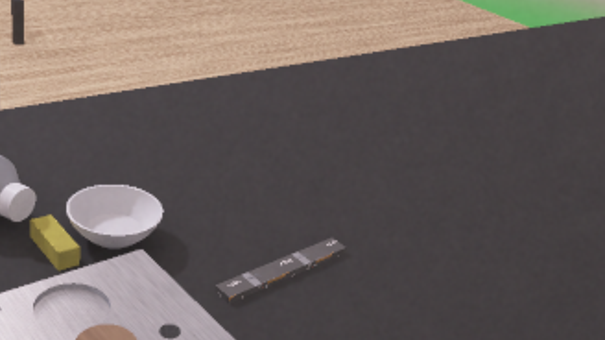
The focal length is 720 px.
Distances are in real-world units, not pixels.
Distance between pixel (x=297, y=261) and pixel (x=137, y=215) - 0.150m
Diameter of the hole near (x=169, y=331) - 0.016m
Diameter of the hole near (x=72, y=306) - 0.054m
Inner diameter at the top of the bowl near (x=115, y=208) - 0.077m
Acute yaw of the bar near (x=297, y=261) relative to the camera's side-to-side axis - 44 degrees
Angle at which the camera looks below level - 27 degrees
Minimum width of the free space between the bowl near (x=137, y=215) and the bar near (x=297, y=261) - 0.073m
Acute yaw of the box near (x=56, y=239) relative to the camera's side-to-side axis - 49 degrees
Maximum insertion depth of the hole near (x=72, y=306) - 0.005m
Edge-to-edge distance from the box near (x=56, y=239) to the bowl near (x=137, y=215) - 0.007m
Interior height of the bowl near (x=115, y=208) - 0.021m
